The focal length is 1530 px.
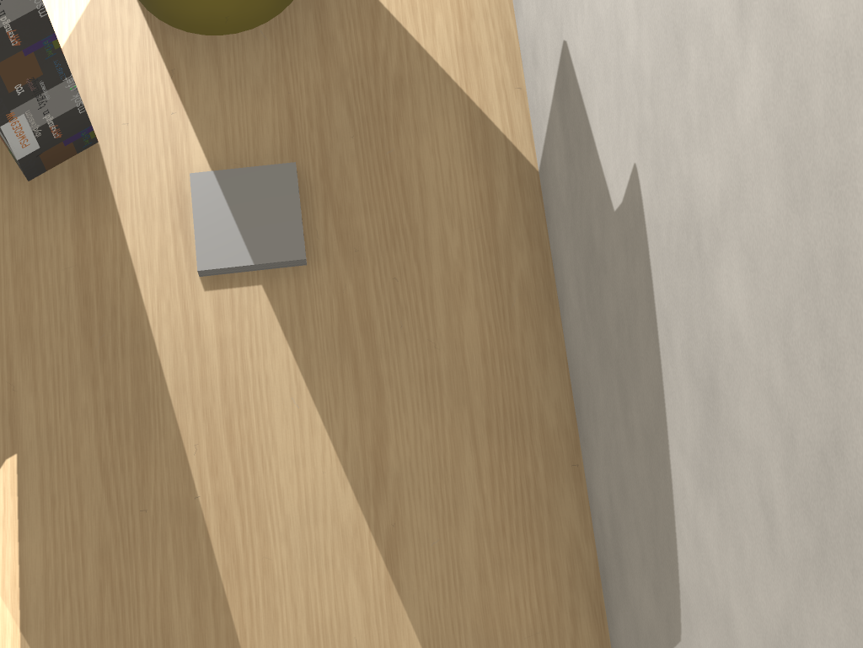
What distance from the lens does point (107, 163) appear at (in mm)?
690

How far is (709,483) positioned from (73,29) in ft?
1.392

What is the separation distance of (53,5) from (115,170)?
0.092 metres

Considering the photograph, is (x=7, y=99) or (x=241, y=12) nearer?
(x=7, y=99)

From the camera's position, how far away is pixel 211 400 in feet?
2.139

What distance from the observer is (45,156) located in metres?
0.676

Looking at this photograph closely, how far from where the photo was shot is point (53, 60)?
62.1cm

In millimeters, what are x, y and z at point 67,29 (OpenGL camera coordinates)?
(-170, 137, -714)

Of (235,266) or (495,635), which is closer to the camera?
(495,635)

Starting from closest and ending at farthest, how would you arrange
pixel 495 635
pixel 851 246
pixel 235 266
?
pixel 851 246 → pixel 495 635 → pixel 235 266

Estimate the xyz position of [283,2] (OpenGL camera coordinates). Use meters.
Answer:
(-0.069, 0.150, -0.714)

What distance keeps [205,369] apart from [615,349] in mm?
199

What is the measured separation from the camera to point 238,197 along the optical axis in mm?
678

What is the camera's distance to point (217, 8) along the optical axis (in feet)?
2.273

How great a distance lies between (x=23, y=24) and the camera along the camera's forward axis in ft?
1.935

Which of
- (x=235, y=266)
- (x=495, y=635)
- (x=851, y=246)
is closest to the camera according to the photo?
(x=851, y=246)

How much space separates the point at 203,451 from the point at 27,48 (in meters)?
0.178

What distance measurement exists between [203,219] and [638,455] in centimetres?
24.8

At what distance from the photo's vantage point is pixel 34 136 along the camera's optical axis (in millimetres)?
658

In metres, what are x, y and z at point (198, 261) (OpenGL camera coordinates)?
(-0.101, 0.027, -0.667)

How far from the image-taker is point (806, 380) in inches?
12.54
